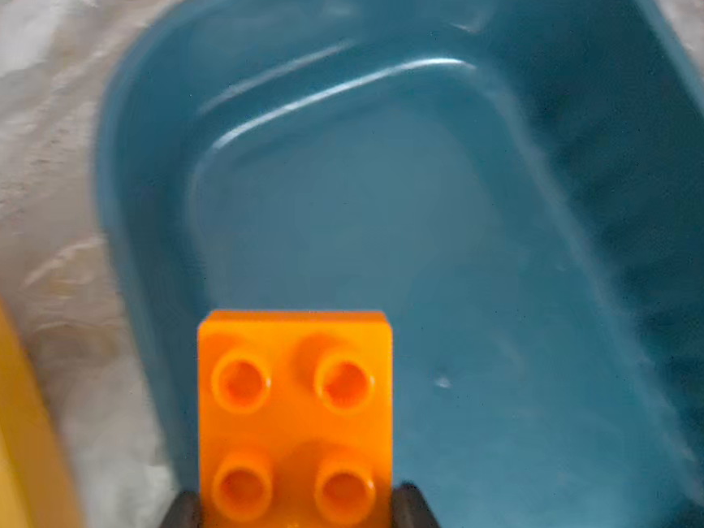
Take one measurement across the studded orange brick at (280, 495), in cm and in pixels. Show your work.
Physical size ≈ 2.9 cm
Opposite edges: (202, 495), (389, 495)
Apparent size = 389 - 202 = 187 px
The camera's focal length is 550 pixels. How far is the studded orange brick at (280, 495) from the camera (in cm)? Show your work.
Distance from the camera = focal length * physical size / apparent size = 550 * 2.9 / 187 = 8.5 cm
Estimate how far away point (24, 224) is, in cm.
19.9
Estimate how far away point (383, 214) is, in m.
0.20
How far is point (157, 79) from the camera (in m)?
0.16
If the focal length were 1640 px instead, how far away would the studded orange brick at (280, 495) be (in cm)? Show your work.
Distance from the camera = focal length * physical size / apparent size = 1640 * 2.9 / 187 = 25.4 cm
